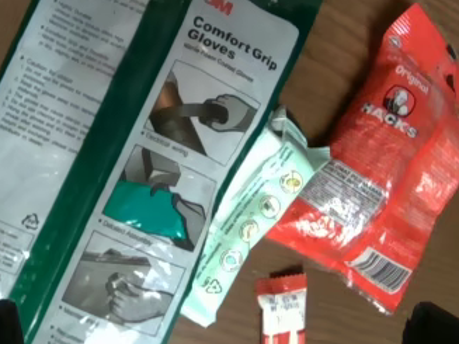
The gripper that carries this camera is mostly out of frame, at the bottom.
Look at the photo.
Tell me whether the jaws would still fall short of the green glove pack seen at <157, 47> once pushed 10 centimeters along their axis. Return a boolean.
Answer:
True
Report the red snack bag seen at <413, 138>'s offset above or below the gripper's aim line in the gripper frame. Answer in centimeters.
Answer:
Down by 3 centimeters.
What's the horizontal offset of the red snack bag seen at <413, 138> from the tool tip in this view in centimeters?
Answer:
Right by 12 centimeters.
